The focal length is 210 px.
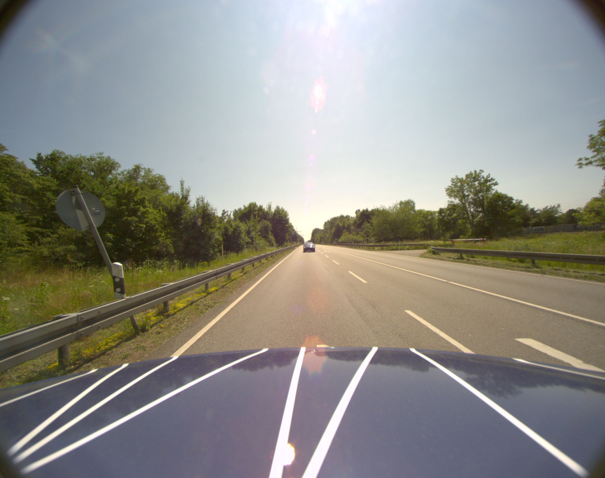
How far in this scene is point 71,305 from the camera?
4986mm

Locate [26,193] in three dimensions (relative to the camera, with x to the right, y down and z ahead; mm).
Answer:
(-22319, -3829, 17110)

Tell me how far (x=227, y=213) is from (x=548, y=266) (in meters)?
38.8

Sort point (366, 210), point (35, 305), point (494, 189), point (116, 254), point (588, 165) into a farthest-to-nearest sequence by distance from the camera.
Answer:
point (366, 210) > point (494, 189) > point (588, 165) > point (116, 254) > point (35, 305)

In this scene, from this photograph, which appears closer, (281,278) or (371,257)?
(281,278)

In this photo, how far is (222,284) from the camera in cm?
793

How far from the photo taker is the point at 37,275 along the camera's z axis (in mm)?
11249

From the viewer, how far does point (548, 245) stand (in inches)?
504

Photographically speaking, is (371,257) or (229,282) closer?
(229,282)

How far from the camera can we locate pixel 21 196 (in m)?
16.1

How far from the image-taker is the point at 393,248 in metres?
27.0

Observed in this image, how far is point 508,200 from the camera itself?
101 ft

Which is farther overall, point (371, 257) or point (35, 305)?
point (371, 257)

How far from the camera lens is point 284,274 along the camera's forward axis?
10.9m

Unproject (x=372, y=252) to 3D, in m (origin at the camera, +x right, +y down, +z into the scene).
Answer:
(8.56, 1.37, 26.39)

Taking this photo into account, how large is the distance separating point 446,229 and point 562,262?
4801 centimetres

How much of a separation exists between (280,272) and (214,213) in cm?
920

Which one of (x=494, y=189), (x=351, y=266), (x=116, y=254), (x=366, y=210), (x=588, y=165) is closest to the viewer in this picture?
(x=351, y=266)

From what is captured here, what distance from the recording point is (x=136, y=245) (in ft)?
52.1

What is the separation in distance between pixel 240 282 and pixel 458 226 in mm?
55543

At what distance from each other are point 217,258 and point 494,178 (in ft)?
156

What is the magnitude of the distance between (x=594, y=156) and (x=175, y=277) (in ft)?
112

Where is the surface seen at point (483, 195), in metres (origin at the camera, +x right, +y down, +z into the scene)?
(29.37, -7.48, 34.75)
